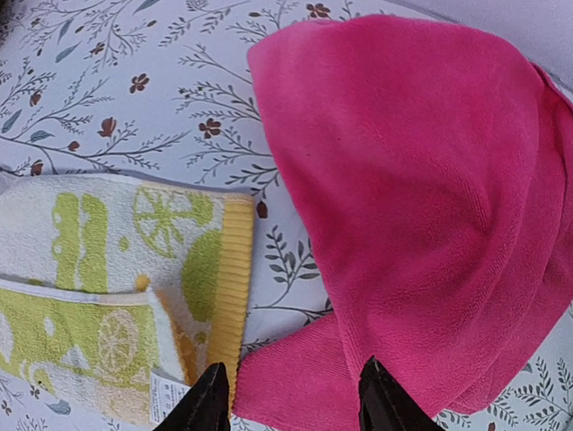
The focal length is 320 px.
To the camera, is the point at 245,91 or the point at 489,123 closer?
the point at 489,123

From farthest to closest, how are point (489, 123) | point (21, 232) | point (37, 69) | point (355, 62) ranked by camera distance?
point (37, 69) → point (21, 232) → point (489, 123) → point (355, 62)

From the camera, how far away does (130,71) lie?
0.671 feet

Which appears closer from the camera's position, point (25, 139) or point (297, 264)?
point (297, 264)

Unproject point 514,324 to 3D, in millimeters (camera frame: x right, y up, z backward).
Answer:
(123, -59, -133)

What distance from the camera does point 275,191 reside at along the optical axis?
184 mm

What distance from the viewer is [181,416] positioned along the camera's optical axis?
0.062m

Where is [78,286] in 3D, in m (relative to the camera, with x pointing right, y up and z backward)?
(-0.141, -0.048, -0.178)

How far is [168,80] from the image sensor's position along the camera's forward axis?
20.1 cm

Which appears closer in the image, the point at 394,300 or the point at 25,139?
the point at 394,300

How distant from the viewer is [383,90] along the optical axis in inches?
5.28

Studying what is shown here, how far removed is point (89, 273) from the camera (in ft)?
0.586

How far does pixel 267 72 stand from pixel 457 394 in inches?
7.92

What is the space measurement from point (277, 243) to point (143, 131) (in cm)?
11.9

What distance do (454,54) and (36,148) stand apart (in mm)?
305

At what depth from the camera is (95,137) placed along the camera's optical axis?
0.196 meters

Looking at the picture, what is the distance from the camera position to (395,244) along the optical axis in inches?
6.01

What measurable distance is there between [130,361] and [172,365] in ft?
0.169

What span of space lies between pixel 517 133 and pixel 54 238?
31.3 cm

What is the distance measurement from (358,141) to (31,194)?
239mm

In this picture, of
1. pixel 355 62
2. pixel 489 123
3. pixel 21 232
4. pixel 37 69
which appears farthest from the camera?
pixel 37 69

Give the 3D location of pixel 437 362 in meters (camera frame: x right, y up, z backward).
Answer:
(0.078, -0.077, -0.139)

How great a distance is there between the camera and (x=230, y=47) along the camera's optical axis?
20.4 cm
